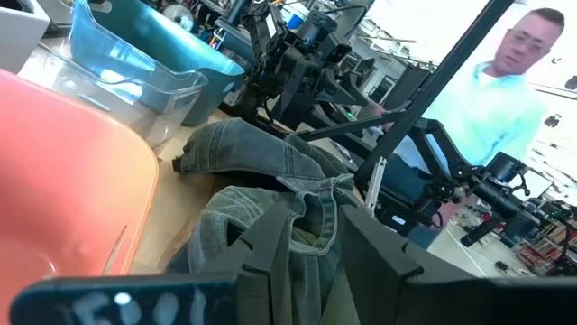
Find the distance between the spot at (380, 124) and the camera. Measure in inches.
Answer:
around 30.2 inches
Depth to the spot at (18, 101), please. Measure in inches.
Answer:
around 7.0 inches
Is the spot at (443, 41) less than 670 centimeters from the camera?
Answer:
yes
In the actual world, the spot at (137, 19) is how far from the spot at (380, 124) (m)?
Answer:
around 0.600 meters
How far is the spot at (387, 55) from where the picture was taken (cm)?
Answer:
around 394.0 centimeters
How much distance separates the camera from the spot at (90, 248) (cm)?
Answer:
around 20.7 centimeters
